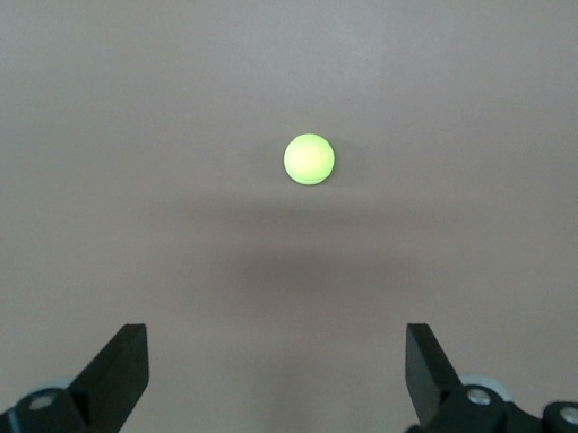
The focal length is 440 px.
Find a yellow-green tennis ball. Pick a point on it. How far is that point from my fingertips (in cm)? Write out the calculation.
Where the fingertips would meet: pixel (279, 332), depth: about 16.4 cm
Yellow-green tennis ball: pixel (309, 158), depth: about 55.9 cm
Forward = object depth - fingertip depth = 55.9 - 16.4 = 39.5 cm
Right of the fingertips: about 1.4 cm
Down from the fingertips: about -7.2 cm
Straight-line distance = sqrt(forward^2 + right^2 + down^2) = sqrt(39.5^2 + 1.4^2 + (-7.2)^2) = 40.2 cm
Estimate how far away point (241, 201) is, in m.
0.618
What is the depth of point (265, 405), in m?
0.660
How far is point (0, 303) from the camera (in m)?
0.663
